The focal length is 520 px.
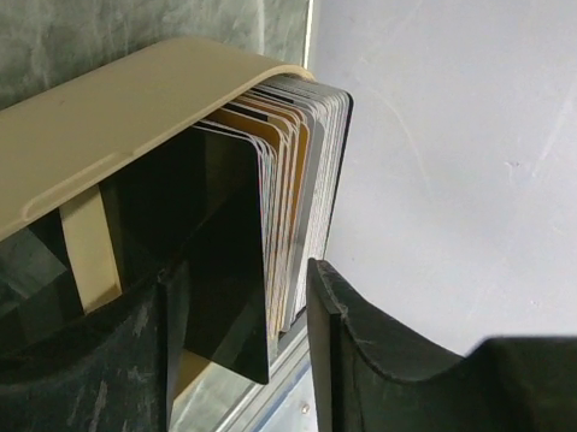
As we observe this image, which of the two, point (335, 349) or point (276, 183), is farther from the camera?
point (276, 183)

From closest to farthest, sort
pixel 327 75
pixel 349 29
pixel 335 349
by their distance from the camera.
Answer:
pixel 335 349, pixel 349 29, pixel 327 75

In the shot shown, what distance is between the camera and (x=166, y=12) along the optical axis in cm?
15.6

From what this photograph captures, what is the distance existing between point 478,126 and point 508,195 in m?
0.043

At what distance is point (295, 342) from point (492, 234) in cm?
17.7

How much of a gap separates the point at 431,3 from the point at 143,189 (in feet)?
0.609

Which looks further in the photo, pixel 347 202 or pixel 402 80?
pixel 347 202

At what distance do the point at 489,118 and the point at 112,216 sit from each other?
0.662 feet

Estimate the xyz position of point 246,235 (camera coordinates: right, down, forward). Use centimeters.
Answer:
(-1.1, 0.5, 13.5)

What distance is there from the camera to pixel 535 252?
29.8 cm

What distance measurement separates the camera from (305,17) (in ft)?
0.744

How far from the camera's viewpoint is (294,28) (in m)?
0.222

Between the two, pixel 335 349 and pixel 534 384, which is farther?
pixel 335 349

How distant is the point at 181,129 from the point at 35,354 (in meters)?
0.054

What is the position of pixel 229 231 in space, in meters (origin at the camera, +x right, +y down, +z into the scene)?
(-0.016, 0.004, 0.136)

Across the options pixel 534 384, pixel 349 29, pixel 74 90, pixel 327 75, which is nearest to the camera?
pixel 534 384

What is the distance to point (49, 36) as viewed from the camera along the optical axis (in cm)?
12.6

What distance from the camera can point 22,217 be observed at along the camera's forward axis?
0.088 meters

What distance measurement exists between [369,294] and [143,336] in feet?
1.038

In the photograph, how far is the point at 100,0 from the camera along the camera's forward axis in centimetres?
13.4

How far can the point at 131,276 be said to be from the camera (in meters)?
0.163

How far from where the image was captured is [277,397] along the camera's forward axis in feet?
1.401

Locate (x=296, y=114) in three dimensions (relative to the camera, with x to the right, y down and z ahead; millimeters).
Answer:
(2, -26, 132)
